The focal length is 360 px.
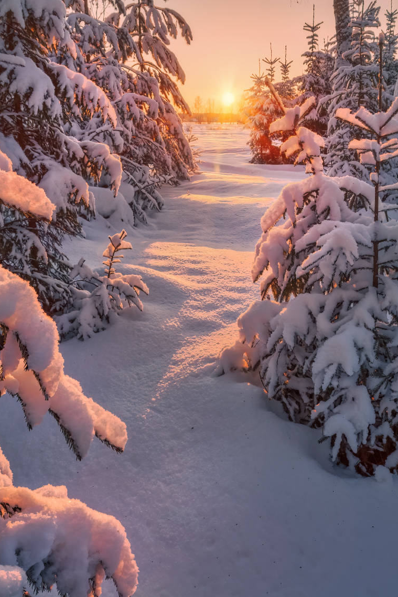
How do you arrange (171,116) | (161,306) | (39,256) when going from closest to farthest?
(39,256), (161,306), (171,116)

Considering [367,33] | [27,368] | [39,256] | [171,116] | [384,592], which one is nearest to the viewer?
[27,368]

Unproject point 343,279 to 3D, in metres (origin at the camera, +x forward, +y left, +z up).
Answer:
(2.21, -0.87, 0.12)

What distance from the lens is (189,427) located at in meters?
2.59

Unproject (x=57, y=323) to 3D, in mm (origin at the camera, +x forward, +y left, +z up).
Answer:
(3592, 1402, -253)

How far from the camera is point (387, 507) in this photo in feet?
6.59

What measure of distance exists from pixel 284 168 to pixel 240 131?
4157cm

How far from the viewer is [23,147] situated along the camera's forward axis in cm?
349

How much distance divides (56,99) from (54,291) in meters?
1.72

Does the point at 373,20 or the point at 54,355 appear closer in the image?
the point at 54,355

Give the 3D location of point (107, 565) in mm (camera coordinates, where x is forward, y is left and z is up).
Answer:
(1006, 256, -746)

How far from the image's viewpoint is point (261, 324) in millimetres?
2655

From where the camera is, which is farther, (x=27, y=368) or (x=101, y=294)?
(x=101, y=294)

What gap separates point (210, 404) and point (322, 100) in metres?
6.20

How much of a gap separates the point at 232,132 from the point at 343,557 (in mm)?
52804

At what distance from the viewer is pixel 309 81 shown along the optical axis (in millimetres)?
16165

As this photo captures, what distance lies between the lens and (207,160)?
18356mm

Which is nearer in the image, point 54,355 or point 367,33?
point 54,355

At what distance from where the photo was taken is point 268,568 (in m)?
1.78

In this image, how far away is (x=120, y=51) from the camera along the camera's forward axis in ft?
25.9

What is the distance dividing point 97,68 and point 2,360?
815 cm

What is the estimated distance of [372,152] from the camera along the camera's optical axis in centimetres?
218

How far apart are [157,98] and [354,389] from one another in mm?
8545
